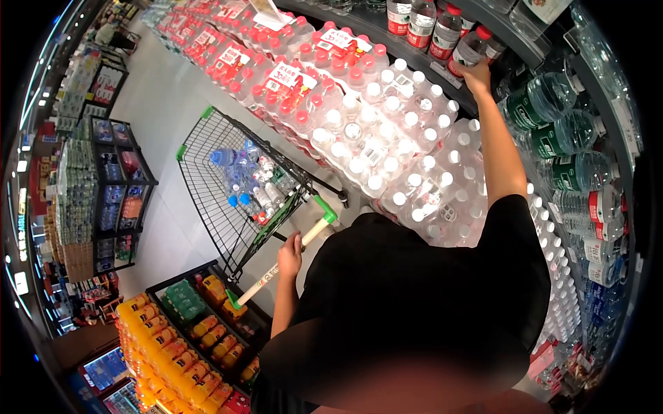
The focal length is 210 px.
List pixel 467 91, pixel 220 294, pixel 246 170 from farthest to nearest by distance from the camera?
1. pixel 220 294
2. pixel 246 170
3. pixel 467 91

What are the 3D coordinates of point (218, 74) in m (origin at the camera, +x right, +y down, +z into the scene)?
(-0.360, -0.443, 0.558)

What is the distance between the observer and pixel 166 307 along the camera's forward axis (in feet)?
3.406

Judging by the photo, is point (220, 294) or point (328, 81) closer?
point (328, 81)

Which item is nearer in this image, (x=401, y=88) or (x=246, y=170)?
(x=401, y=88)

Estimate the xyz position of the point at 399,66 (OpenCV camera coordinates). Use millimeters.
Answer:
(205, -371, 458)

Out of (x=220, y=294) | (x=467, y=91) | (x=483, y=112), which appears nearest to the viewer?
(x=483, y=112)

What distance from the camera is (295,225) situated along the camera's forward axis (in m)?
1.534

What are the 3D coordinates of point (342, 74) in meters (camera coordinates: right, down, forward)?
(0.052, -0.361, 0.508)

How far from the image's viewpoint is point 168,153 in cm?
186.7

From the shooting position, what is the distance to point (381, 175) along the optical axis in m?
0.474

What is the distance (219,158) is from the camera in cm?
99.0

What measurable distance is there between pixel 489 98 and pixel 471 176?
0.203m

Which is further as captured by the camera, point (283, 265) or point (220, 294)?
point (220, 294)

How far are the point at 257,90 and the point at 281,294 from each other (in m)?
0.581

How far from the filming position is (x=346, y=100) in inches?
19.45

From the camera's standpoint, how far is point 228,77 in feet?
1.790

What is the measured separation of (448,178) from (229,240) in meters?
0.909

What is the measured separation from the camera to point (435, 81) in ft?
1.525

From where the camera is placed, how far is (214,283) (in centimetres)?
156.7

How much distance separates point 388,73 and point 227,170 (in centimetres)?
96.1

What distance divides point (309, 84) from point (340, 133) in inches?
6.43

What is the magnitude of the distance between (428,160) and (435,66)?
27.0 cm
